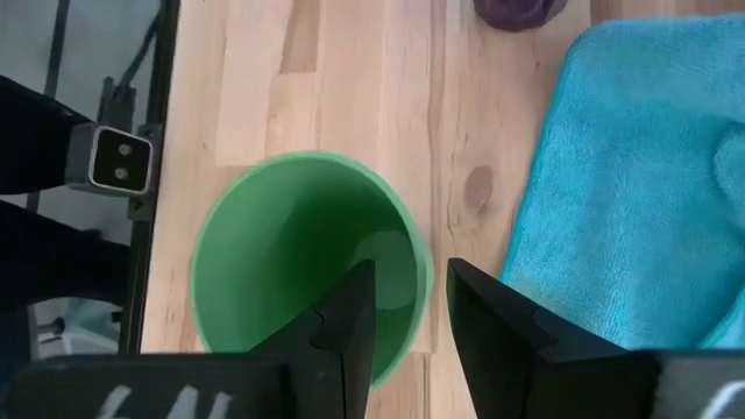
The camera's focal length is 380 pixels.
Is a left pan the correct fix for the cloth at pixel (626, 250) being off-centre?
No.
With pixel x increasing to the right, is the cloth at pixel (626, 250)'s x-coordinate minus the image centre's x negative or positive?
Positive.
